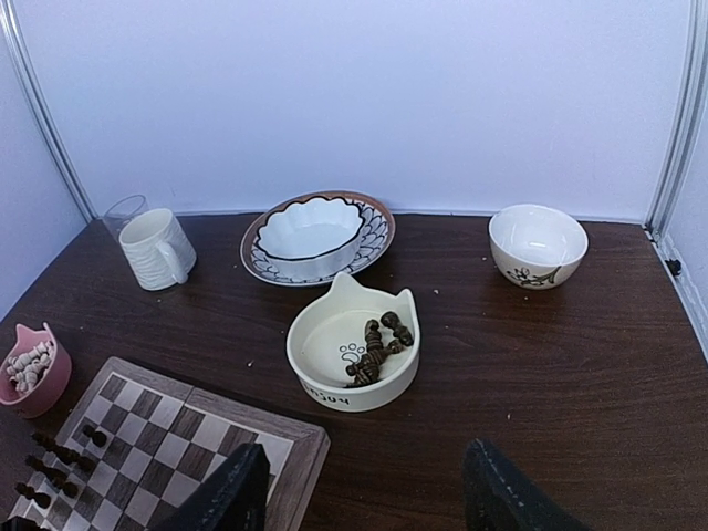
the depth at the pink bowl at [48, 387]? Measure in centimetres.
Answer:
Maybe 33.9cm.
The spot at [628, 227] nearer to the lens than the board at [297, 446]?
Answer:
No
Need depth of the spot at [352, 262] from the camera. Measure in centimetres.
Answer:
I'd estimate 45.0cm.
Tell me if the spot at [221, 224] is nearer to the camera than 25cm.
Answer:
No
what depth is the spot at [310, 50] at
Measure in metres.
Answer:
Its depth is about 0.464m.
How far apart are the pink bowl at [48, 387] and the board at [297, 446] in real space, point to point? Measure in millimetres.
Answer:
Best guess: 344mm.
